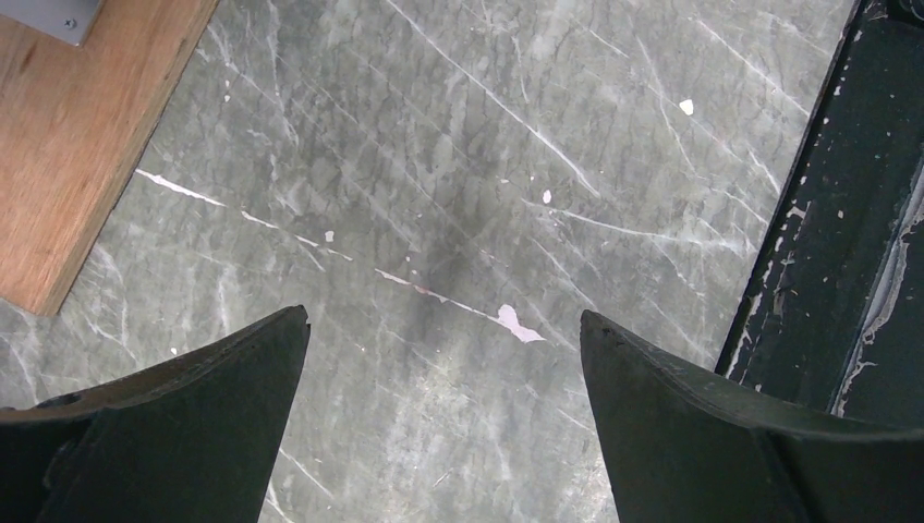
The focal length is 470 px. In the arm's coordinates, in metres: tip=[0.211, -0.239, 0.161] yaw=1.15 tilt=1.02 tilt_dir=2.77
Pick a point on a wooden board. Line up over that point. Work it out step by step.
Wooden board: pixel (85, 93)
Spot straight below the gripper: (469, 323)
Offset right in the picture ~ -0.260 m
Offset up in the picture ~ 0.150 m
Picture right, in the arm's axes = (cos(yaw), sin(yaw)) = (cos(1.15), sin(1.15)) = (0.408, 0.913)
Picture up, in the arm's axes = (-sin(yaw), cos(yaw)) = (-0.913, 0.408)
Move = offset right * picture right + offset up * picture up = -0.260 * (0.408, 0.913) + 0.150 * (-0.913, 0.408) = (-0.243, -0.176) m
Target = tip + move = (0.211, -0.239) + (-0.243, -0.176) = (-0.032, -0.415) m
Length of the move = sqrt((-0.243)**2 + (-0.176)**2) = 0.300 m
Lined up before the move (within 0.02 m)? 0.300 >= 0.02, so no
